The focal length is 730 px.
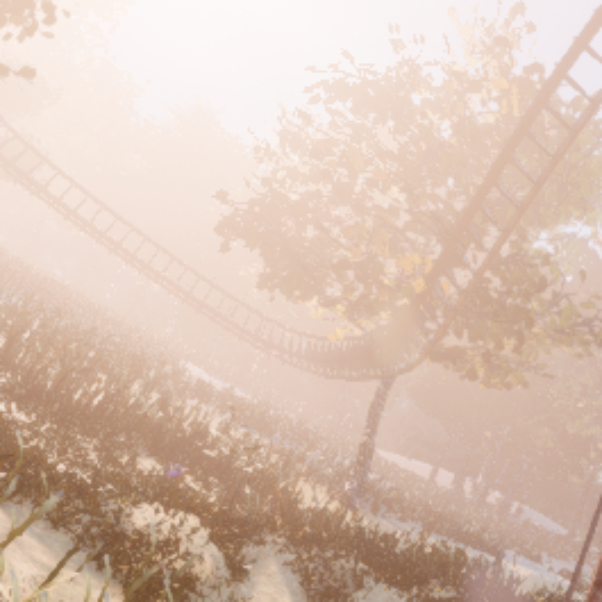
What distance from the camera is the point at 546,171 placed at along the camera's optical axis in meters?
22.1

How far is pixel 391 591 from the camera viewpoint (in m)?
15.0

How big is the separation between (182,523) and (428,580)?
657 cm

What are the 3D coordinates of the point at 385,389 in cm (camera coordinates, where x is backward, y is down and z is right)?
(-3042, 385, 363)

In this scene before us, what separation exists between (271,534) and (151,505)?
9.22 ft

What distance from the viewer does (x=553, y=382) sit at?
6823 centimetres

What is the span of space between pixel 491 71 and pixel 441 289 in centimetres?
1201

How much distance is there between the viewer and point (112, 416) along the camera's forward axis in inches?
806

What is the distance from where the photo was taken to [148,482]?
14865 mm

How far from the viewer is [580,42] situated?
2089 cm

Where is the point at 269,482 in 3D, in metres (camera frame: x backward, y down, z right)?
(-22.87, 5.83, -0.93)

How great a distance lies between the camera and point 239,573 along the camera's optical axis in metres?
13.5

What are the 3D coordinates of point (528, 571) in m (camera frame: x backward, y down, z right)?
(-34.84, 14.13, 11.83)

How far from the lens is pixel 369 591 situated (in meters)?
14.4

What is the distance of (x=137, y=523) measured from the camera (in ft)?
42.9

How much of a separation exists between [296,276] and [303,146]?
774 centimetres
